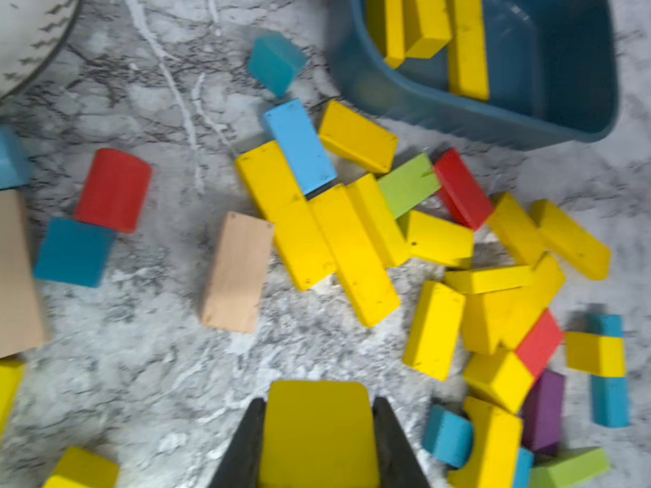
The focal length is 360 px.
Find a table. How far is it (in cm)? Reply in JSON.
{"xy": [147, 384], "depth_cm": 19.9}
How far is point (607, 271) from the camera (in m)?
0.326
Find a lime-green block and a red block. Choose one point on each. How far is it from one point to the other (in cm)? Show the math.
Lime-green block: pixel (408, 184), depth ≈ 26.2 cm
Red block: pixel (461, 189), depth ≈ 27.9 cm
Difference across the image ≈ 4.6 cm
Depth difference = 27.9 - 26.2 = 1.7 cm
Distance = sqrt(difference across the image^2 + depth difference^2) = sqrt(4.6^2 + 1.7^2) = 4.9 cm
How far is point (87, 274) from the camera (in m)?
0.184
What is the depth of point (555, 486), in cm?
25.4
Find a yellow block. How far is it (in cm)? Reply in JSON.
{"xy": [318, 446], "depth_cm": 7.6}
